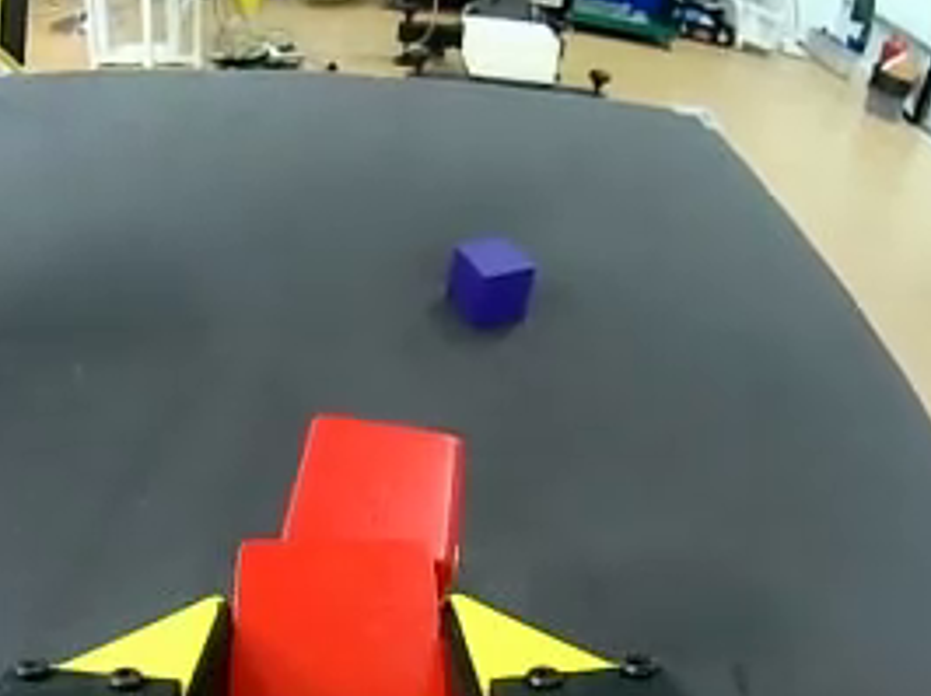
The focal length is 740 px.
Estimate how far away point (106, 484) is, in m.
0.269
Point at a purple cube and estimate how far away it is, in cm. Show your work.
Position in the image: (491, 274)
Edge pixels: (491, 239), (491, 327)
Apparent span = 327 − 239 = 88 px
Physical span ≈ 4.3 cm
Depth = focal length × physical span / apparent span = 740 × 4.3 / 88 = 36.2 cm
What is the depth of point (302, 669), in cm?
9.4
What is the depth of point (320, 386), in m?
0.318
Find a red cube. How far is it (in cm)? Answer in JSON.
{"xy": [334, 624], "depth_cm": 9.9}
